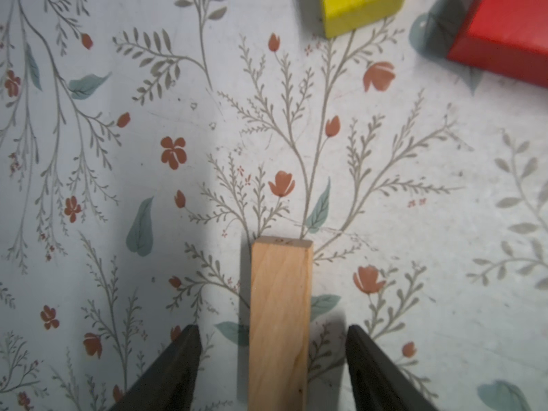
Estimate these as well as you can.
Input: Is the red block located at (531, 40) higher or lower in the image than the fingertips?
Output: Higher
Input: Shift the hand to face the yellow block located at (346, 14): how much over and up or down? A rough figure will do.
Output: Right: 1 inch, up: 4 inches
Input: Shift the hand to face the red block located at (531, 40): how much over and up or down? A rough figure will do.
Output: Right: 3 inches, up: 4 inches
